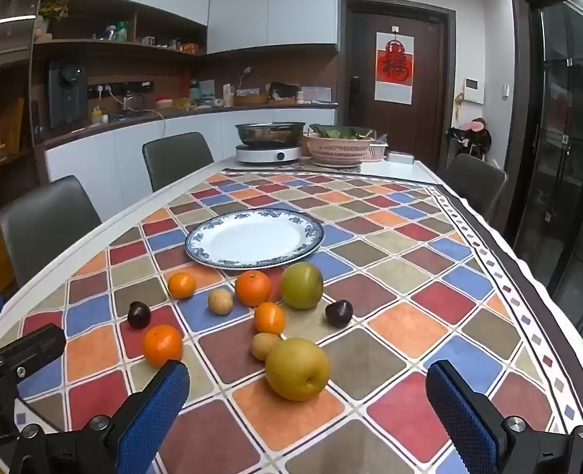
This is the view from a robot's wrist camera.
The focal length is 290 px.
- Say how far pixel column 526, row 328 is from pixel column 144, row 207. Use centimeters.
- ~79.9cm
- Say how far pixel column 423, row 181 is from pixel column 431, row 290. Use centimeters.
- ~65.6cm
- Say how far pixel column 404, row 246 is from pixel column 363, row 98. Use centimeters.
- ~227.4cm
